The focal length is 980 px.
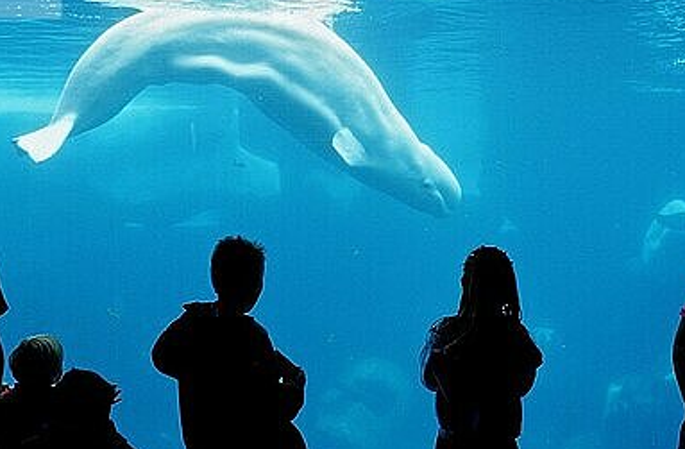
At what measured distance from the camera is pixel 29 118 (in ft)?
115

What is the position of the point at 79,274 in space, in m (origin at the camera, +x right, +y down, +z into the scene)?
(-18.12, 3.45, 67.46)

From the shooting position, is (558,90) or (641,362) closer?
(558,90)

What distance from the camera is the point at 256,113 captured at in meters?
45.8

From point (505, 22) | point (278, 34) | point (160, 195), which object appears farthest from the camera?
point (160, 195)

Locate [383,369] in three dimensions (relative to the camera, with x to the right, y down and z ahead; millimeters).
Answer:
(1141, 4025, 27275)

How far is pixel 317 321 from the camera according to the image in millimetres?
64585

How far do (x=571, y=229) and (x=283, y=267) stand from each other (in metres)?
20.7

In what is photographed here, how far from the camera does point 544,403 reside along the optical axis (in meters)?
60.6

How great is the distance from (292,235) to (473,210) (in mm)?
11771

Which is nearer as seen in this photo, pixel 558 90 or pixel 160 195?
pixel 558 90

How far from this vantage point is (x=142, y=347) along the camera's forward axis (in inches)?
2159

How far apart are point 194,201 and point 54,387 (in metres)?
54.4

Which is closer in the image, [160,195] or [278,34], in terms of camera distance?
[278,34]

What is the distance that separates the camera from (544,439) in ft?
172

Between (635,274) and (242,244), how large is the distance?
66276 millimetres

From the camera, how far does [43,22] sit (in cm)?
1897

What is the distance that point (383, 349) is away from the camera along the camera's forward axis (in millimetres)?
62932

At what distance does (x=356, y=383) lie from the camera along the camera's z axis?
2589cm

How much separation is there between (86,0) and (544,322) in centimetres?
4917

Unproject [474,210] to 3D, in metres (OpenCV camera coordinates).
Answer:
(8.59, -0.93, 63.99)

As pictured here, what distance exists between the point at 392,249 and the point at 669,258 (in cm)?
2321

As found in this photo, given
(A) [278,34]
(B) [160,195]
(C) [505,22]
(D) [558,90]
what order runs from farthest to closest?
1. (B) [160,195]
2. (D) [558,90]
3. (C) [505,22]
4. (A) [278,34]
